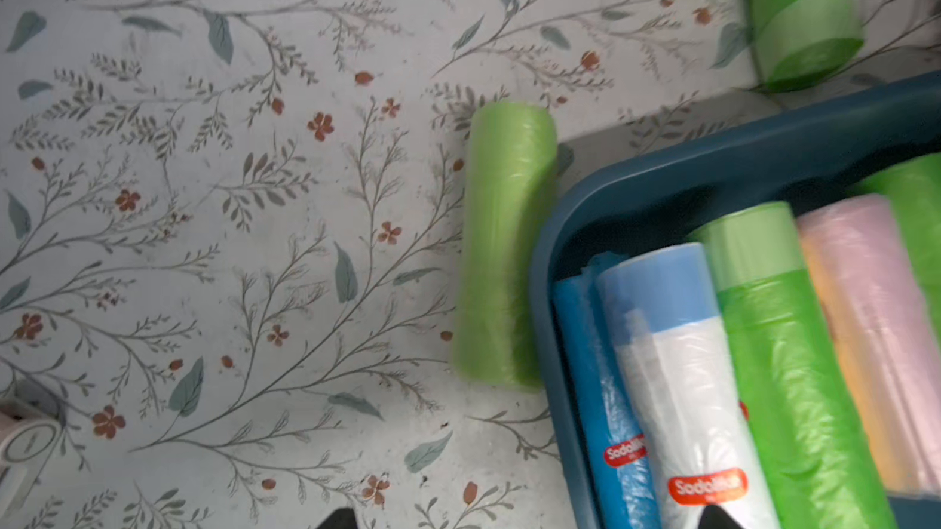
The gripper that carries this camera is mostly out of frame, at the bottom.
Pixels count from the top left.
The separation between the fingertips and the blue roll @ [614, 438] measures 9.6 centimetres.
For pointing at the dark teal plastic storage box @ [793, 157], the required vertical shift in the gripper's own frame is up.
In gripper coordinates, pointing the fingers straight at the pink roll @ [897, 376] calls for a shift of 16.5 centimetres right and 2.1 centimetres down.
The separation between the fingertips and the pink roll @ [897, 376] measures 18.6 centimetres.
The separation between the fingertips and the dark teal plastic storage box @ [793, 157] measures 20.4 centimetres.
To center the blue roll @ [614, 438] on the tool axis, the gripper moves 4.1 centimetres right and 4.7 centimetres down.
